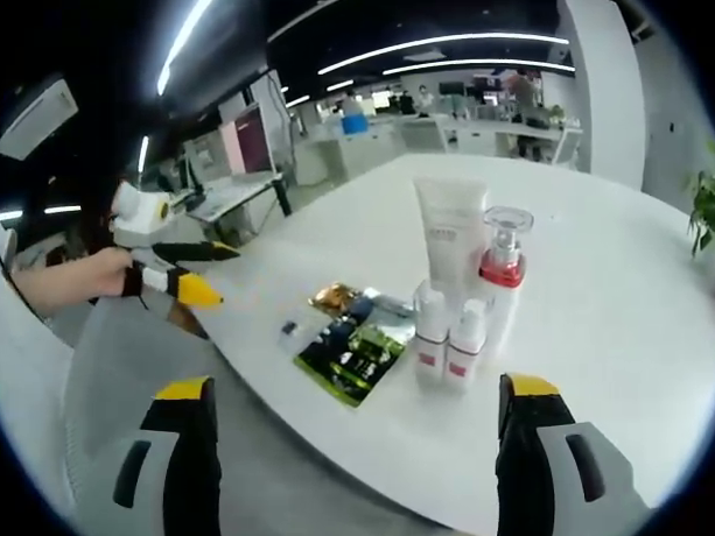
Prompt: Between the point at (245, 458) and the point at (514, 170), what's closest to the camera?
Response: It's the point at (245, 458).

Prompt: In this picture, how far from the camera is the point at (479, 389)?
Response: Depth: 21.1 centimetres.

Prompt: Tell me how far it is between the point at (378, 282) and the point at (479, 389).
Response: My estimate is 23.0 centimetres.

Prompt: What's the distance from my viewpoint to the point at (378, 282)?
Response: Estimated at 39.5 centimetres.

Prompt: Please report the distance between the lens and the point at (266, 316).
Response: I'd estimate 38.5 centimetres.

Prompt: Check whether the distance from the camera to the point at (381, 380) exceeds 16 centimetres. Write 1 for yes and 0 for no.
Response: 1

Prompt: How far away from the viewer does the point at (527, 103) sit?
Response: That's 234.6 centimetres.

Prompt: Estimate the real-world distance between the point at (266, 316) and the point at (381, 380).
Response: approx 22.6 centimetres

